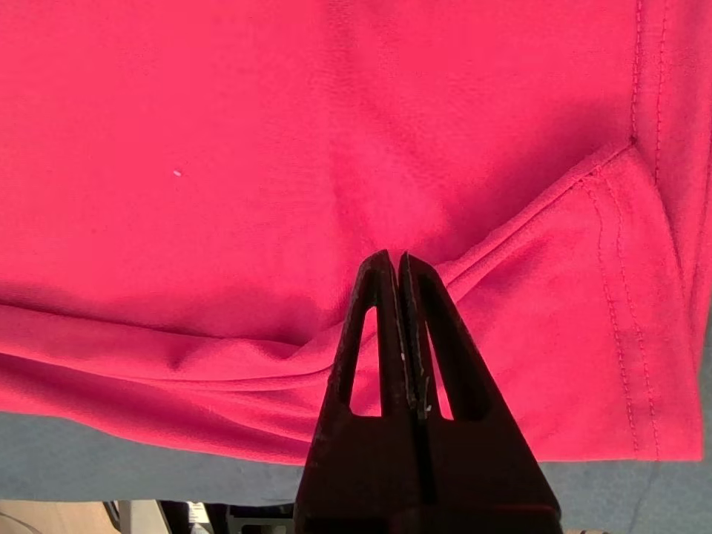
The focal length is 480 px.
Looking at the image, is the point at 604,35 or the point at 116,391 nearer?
the point at 604,35

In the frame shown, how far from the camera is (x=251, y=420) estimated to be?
0.20 meters

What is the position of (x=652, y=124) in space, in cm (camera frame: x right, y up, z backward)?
(9.5, 4.6, -15.4)

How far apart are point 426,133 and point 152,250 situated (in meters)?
0.11

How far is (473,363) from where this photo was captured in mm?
99

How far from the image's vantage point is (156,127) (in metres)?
0.17

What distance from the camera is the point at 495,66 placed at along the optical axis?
0.504ft

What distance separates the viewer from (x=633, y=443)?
7.11 inches

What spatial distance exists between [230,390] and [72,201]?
9.6 cm

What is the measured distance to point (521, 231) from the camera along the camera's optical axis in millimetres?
154

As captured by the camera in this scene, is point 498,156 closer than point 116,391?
Yes

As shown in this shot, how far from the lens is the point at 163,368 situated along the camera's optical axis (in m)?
0.19

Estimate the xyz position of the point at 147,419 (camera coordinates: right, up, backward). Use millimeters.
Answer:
(-93, -68, -212)

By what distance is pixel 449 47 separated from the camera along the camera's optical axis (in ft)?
0.51

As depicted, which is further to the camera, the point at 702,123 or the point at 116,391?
the point at 116,391

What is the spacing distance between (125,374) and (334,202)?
0.373 feet

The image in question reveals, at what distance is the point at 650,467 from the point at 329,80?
0.21 metres

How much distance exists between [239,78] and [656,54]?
132mm

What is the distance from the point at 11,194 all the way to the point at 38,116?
0.120 ft

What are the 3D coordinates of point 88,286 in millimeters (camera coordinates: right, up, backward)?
(-112, -8, -199)

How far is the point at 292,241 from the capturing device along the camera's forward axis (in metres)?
0.17
